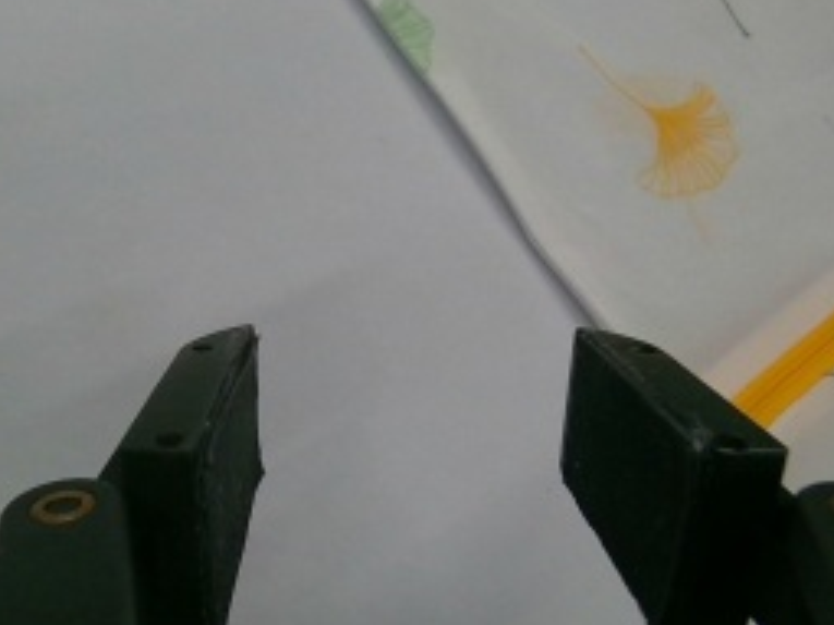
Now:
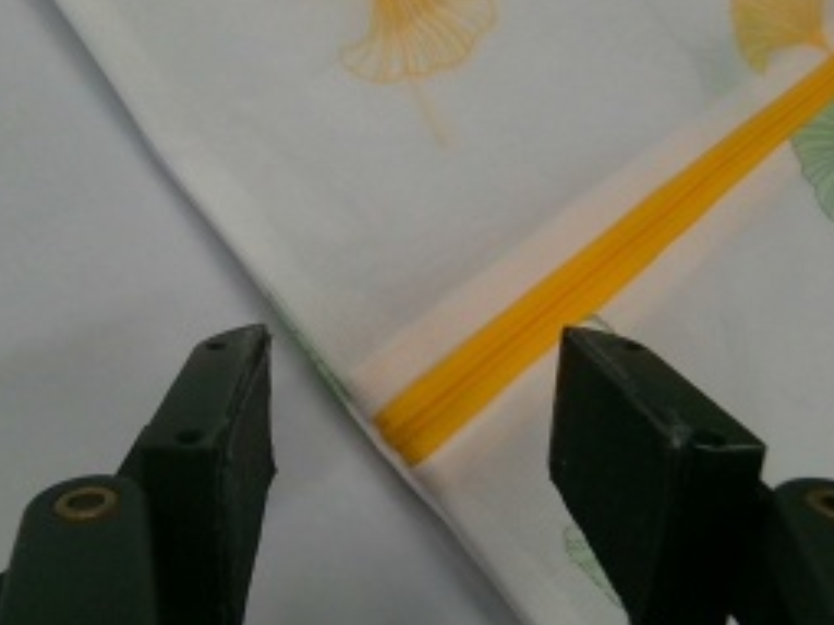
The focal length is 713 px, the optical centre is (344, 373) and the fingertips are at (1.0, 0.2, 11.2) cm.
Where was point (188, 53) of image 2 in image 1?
[546, 172]
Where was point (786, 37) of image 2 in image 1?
out of view
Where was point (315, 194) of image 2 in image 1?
[630, 274]
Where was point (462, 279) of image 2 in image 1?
[729, 341]
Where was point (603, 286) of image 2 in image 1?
out of view
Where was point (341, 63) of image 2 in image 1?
[639, 184]
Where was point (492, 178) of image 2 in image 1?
[743, 269]
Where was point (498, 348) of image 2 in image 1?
[763, 396]
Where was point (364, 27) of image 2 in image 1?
[651, 158]
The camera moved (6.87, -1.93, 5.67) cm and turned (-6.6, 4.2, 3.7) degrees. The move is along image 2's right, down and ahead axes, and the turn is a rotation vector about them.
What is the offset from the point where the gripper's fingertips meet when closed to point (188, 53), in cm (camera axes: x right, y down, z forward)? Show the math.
Same point in image 1: (546, 172)
Lens distortion: small
Corrected for the turn = (546, 172) rotated by (6.6, -4.2, -3.7) degrees = (481, 73)
Disparity in x = 481 - 188 = 293 px
Pixels from centre = 481 - 344 = 137 px
Depth = (focal length * move right - pixels from centre * move ahead) / disparity = (713 * 6.87 - 137 * 5.67) / 293 = (4898.31 - 776.79) / 293 = 4121.52 / 293 = 14.1 cm
Right of the camera = (x - centre x) * depth / focal length = (188 - 344) * 14.1 / 713 = -3.1 cm
Down from the camera = (y - centre y) * depth / focal length = (53 - 373) * 14.1 / 713 = -6.3 cm
From the fingertips = (right, down, depth) - fingertips = (-3.1, -6.3, 14.1) - (1.0, 0.2, 11.2) = (-4.1, -6.5, 2.9) cm
Would the fingertips close on that exact spot? no
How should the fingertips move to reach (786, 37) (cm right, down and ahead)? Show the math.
Same point in image 1: out of view, so can't triangulate
Depth by eye ≈ 20.6 cm
Right of the camera ≈ 13.0 cm
Down from the camera ≈ -9.8 cm
From the fingertips = (right, down, depth) - fingertips = (13.0, -9.8, 20.6) - (1.0, 0.2, 11.2) = (12.0, -10.0, 9.4) cm
Would the fingertips close on that exact spot? no
